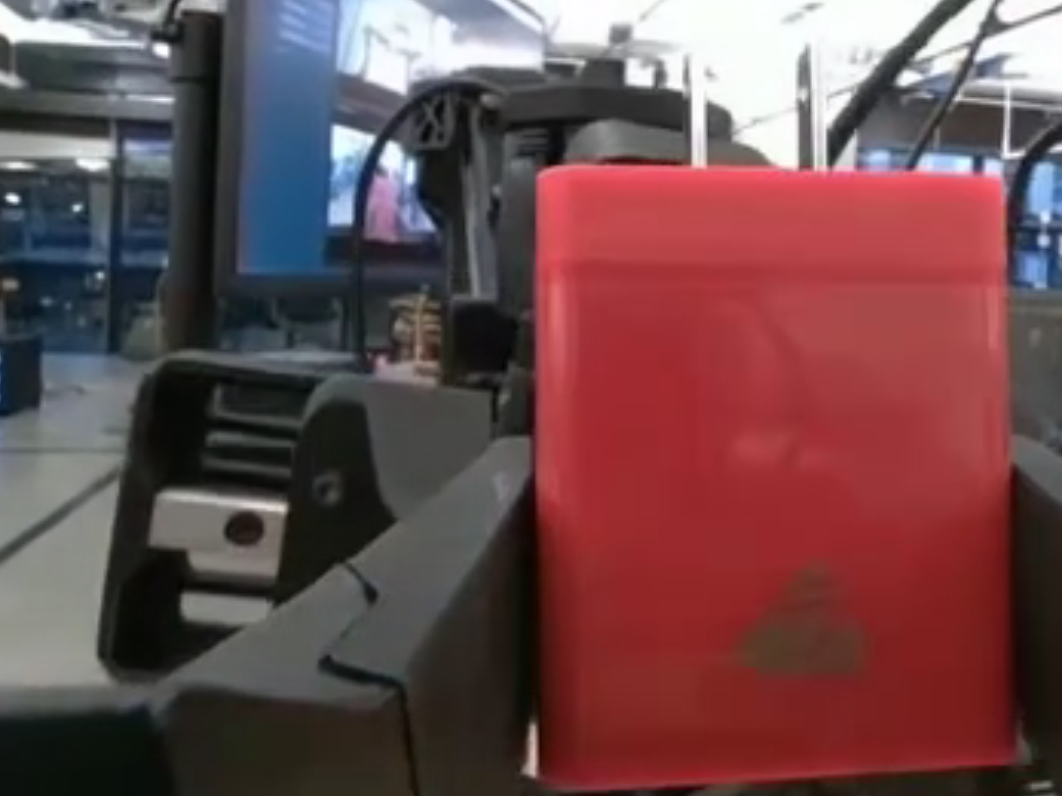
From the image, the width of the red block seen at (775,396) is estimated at 4.5 cm.
